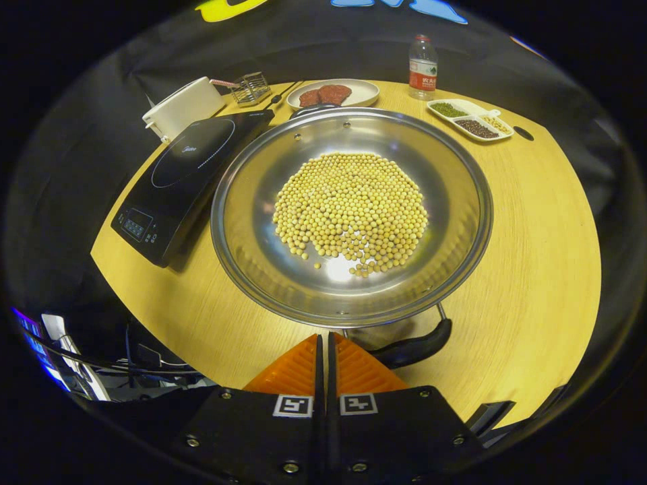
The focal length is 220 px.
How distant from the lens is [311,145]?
0.828 feet

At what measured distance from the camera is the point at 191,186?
0.259m

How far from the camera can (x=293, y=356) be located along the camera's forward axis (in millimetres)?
107

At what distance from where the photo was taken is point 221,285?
0.241 m

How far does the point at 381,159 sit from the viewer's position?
246 millimetres

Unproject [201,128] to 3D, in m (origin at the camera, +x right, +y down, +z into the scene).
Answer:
(-0.256, -0.274, 0.343)

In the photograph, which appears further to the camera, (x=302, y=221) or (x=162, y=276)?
(x=162, y=276)

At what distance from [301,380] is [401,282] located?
13.2cm

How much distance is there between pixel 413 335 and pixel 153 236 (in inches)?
13.44

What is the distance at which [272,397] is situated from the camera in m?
0.062

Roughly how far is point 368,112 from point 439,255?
206 mm

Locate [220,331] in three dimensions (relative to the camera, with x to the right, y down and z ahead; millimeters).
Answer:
(-122, 118, 214)

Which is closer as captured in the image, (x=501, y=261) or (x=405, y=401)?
(x=405, y=401)

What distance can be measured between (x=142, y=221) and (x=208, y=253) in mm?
135

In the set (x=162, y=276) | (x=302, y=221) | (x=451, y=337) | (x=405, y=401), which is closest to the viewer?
(x=405, y=401)

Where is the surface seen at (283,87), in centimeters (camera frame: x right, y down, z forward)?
(-12.3, -55.1, 50.3)

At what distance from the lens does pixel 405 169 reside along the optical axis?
0.235m

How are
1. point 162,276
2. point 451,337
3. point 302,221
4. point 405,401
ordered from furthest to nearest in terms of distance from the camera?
1. point 162,276
2. point 302,221
3. point 451,337
4. point 405,401

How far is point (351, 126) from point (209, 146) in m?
0.238

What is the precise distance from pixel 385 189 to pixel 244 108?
0.511 metres

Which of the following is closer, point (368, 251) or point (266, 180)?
point (368, 251)

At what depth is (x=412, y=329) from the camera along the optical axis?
17.9cm

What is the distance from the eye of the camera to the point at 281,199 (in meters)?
0.247
